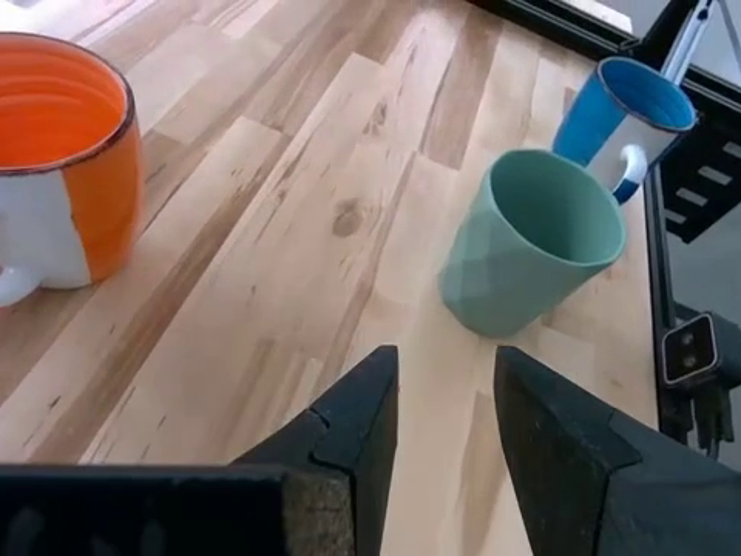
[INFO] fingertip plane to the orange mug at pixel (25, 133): 16.5 cm.
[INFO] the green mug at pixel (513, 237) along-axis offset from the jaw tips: 15.8 cm.
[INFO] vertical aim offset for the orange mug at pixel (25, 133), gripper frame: Up 4.1 cm.
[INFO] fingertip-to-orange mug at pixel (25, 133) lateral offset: Left 20.5 cm.
